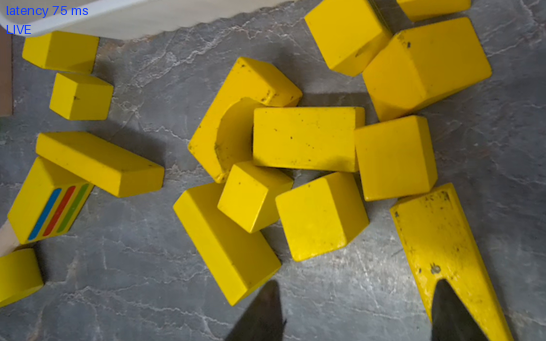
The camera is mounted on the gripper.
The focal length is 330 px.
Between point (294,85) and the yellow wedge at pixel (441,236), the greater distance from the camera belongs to point (294,85).
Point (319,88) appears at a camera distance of 0.18 meters.
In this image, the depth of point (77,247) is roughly 0.31 meters.
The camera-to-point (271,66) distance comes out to 0.19 meters.
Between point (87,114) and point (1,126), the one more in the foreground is point (87,114).
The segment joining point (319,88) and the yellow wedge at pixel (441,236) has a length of 0.09 meters.
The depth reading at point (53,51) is 0.26 meters.
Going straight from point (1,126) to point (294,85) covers 0.31 meters.
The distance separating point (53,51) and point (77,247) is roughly 0.14 meters.
